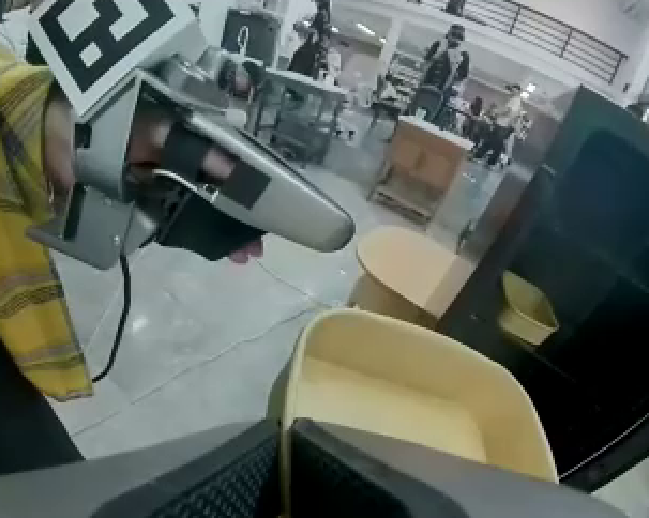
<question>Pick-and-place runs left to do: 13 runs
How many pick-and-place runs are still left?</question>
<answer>13 runs</answer>
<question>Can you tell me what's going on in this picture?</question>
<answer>A gripper at the bottom of the view holds the edge of a pale yellow bin, while an arm in a yellow plaid sleeve holds another grey gripper device in a large room with people and work tables in the background.</answer>
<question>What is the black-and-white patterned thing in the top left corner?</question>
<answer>It's a square printed marker, mounted on the grey hand-held device.</answer>
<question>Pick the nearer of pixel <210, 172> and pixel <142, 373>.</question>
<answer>pixel <210, 172></answer>
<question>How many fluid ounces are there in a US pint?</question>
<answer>There are 16 US fluid ounces in a US pint.</answer>
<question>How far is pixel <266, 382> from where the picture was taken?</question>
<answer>983 mm</answer>
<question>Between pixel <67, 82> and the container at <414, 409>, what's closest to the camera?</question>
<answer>pixel <67, 82></answer>
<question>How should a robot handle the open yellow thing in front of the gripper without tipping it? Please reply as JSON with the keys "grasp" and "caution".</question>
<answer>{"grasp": "pinch the rim firmly between the jaws", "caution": "keep it level and move slowly so it doesn't tip or swing"}</answer>
